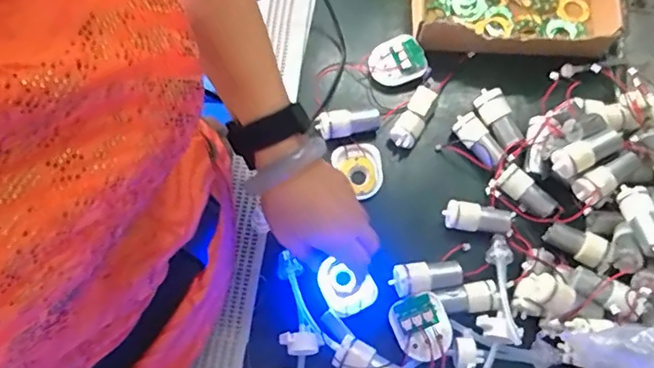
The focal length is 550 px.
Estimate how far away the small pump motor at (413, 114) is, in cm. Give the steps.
Edge pixels: (432, 89), (396, 146)
Physical span ≈ 7.0 cm
Span in pixels = √((432 - 396)² + (146 - 89)²) = 67 px
Distance from the camera = focal length · physical span / span in pixels = 550 · 7.0 / 67 = 57.5 cm
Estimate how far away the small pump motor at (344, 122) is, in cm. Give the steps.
Edge pixels: (314, 127), (381, 118)
Physical span ≈ 7.1 cm
Span in pixels = √((381 - 314)² + (127 - 118)²) = 68 px
Distance from the camera = focal length · physical span / span in pixels = 550 · 7.1 / 68 = 57.4 cm
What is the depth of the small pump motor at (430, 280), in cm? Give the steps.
Edge pixels: (388, 283), (462, 267)
Physical span ≈ 7.1 cm
Span in pixels = √((462 - 388)² + (283 - 267)²) = 76 px
Distance from the camera = focal length · physical span / span in pixels = 550 · 7.1 / 76 = 51.4 cm
